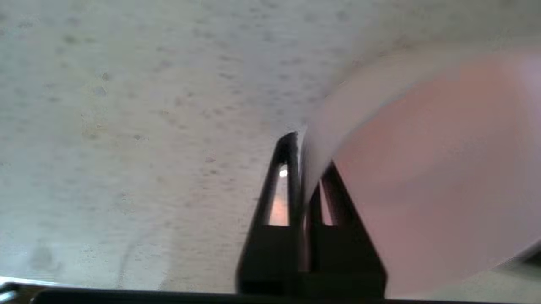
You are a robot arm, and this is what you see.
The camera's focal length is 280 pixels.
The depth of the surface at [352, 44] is 11.8 centimetres.
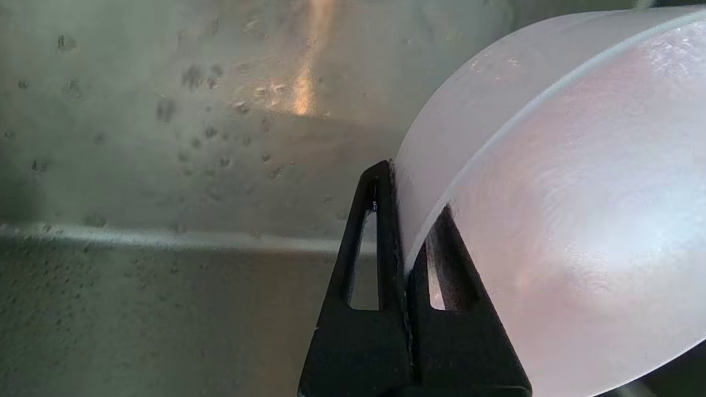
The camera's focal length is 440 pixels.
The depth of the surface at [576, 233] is 17.0 centimetres.
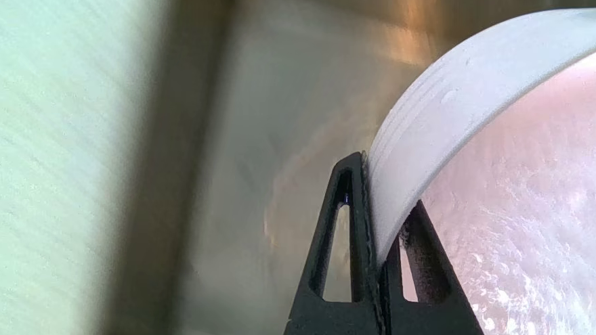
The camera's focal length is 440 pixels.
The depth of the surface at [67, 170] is 25.3 centimetres.
